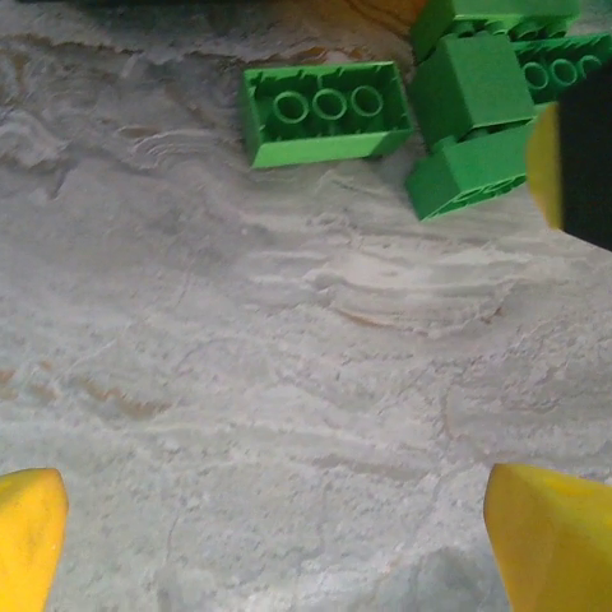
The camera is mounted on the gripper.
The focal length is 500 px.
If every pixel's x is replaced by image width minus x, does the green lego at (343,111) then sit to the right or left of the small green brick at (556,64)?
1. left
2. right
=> 2. right
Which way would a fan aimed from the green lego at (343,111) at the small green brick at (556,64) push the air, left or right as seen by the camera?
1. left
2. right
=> 2. right
